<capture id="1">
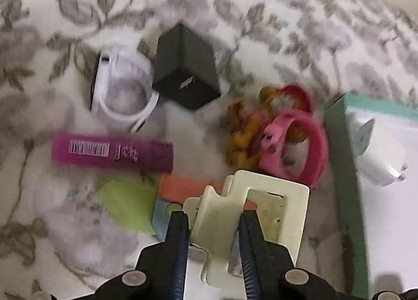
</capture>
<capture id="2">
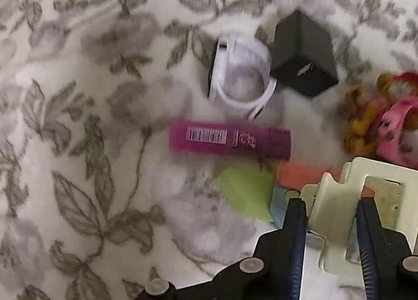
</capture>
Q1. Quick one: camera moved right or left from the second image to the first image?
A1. right

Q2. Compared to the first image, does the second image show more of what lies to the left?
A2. yes

